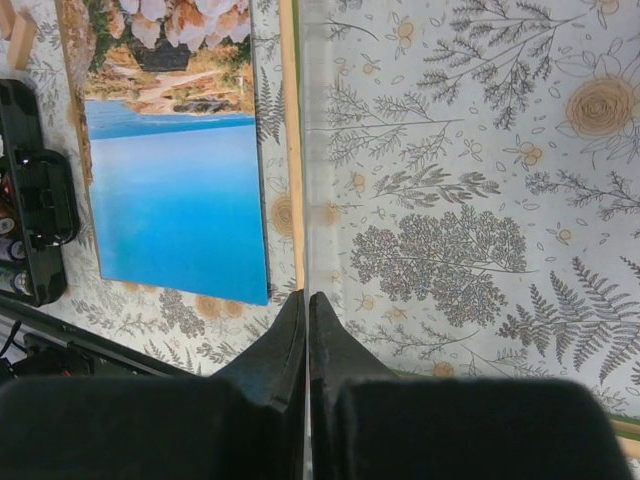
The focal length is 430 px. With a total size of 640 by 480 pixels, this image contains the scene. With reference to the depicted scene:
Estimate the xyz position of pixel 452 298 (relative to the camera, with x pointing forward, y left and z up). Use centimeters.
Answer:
(38.3, -11.7, -5.2)

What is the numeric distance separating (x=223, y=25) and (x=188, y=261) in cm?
26.9

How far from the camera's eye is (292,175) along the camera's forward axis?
42.6cm

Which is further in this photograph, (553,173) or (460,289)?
(460,289)

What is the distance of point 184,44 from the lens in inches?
18.30

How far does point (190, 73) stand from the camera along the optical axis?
46.9cm

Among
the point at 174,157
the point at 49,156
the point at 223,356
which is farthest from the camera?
the point at 49,156

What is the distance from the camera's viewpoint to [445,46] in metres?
0.344

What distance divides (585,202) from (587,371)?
134mm

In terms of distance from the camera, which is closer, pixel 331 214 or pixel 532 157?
pixel 532 157

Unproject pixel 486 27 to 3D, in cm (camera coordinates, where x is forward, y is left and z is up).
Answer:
(32.7, -12.5, 16.0)

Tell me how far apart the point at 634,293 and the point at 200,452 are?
14.68 inches

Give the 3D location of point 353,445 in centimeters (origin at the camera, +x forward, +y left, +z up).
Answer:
(3.3, -0.3, -1.6)

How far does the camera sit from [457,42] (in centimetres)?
33.9

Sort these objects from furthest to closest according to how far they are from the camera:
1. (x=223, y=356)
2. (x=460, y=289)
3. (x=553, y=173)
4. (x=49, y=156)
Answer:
(x=49, y=156) > (x=223, y=356) > (x=460, y=289) > (x=553, y=173)

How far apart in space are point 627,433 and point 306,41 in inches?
16.36

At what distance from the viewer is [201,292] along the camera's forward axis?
531 mm

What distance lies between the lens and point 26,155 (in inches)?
23.65

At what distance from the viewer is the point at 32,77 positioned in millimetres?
616

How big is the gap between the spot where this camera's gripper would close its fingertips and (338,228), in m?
0.278

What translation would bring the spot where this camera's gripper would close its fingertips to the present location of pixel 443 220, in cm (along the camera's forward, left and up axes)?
(22.5, -11.0, 3.7)

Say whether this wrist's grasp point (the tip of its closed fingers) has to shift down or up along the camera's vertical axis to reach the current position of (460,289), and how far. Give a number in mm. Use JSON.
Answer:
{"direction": "down", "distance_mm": 23}

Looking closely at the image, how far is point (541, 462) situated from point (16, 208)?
738mm

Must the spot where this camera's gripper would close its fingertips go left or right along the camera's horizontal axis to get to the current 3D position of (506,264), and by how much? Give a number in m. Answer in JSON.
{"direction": "right", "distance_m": 0.156}

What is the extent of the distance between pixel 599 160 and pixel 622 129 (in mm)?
24

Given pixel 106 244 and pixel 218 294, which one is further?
pixel 106 244

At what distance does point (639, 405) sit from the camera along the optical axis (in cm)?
32.9
